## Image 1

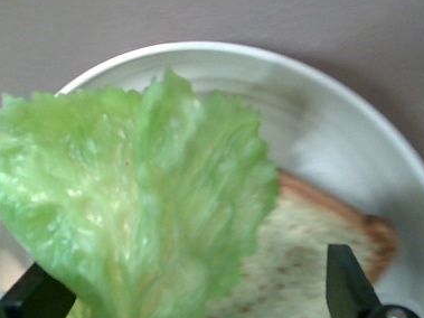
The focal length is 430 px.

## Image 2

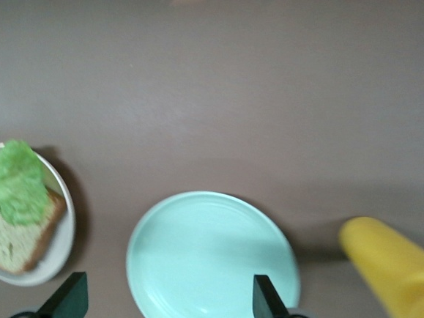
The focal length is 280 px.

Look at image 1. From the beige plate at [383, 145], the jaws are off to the left as seen in the photo.
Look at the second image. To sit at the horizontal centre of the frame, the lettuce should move right.
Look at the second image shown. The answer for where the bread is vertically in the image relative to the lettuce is down.
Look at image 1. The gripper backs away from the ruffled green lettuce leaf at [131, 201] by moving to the right.
